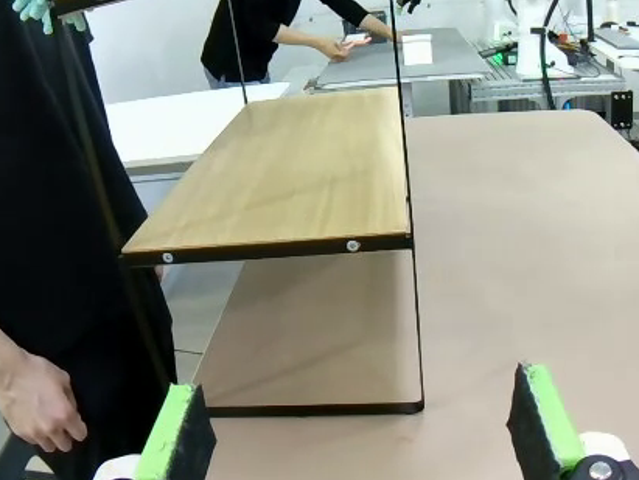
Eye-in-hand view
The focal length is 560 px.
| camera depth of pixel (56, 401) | 52.4 centimetres |
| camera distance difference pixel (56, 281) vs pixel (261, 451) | 15.0 centimetres |
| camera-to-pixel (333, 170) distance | 45.8 centimetres |
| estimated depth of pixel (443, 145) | 94.2 centimetres |
